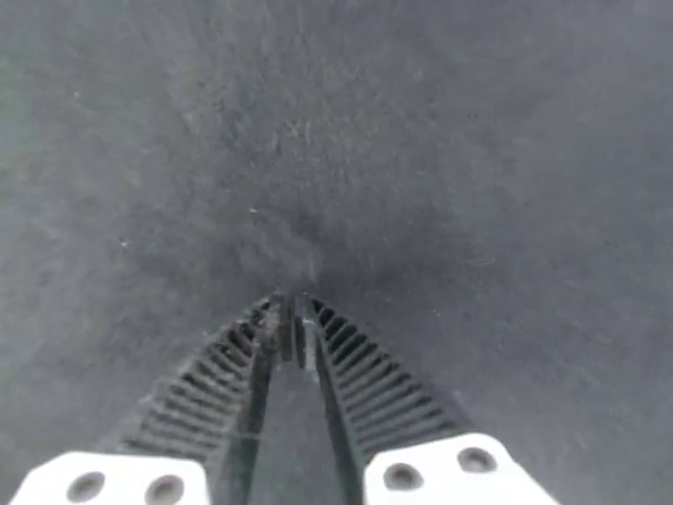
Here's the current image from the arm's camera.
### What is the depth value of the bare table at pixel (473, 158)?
roughly 12.4 cm

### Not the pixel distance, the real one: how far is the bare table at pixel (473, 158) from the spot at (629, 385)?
roughly 8.0 cm

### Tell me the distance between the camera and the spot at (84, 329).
roughly 13.3 cm

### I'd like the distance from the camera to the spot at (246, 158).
roughly 12.4 cm

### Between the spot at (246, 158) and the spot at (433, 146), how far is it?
roughly 4.9 cm

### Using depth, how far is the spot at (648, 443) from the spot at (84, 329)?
roughly 16.5 cm

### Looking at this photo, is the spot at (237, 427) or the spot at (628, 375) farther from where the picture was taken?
the spot at (628, 375)

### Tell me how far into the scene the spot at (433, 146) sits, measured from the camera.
roughly 12.4 cm

